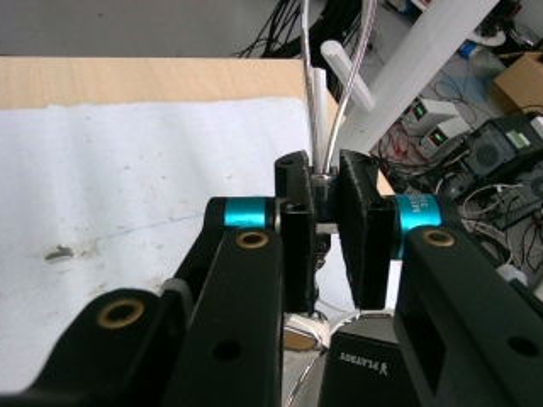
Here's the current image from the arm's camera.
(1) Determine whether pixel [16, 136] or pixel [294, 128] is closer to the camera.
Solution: pixel [16, 136]
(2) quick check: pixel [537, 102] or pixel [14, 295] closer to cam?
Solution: pixel [14, 295]
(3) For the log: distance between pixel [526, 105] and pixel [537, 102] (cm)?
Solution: 5.3 cm
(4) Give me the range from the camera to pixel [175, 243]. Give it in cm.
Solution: 30.3 cm
